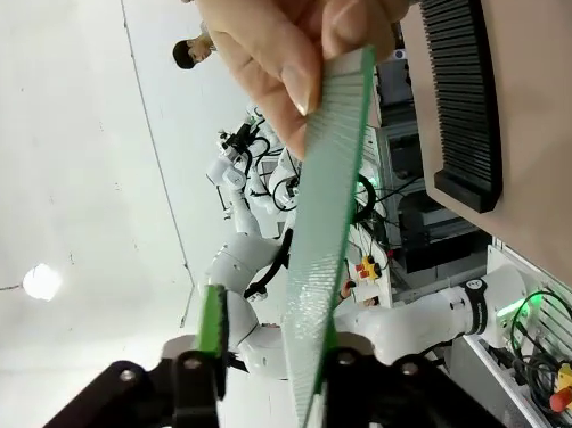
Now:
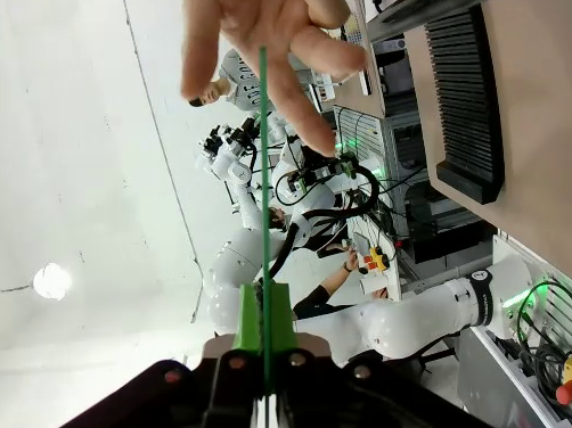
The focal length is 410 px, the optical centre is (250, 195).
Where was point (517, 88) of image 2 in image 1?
[518, 99]
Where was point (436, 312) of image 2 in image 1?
[432, 319]
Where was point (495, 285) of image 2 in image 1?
[489, 294]
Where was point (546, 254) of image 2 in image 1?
[543, 263]
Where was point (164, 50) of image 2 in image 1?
[161, 54]
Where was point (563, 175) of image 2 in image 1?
[561, 186]
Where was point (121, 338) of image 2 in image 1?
[110, 341]
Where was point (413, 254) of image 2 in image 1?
[404, 264]
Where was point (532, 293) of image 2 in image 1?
[526, 302]
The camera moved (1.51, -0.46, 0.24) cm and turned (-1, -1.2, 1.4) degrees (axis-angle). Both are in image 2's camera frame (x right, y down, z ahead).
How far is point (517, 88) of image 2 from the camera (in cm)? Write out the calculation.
Same point in image 1: (518, 99)
Lens distortion: too large to triangulate
Depth ~ 47.9 cm
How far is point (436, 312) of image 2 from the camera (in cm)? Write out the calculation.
Same point in image 1: (432, 319)
Lens distortion: too large to triangulate
Depth ~ 76.7 cm
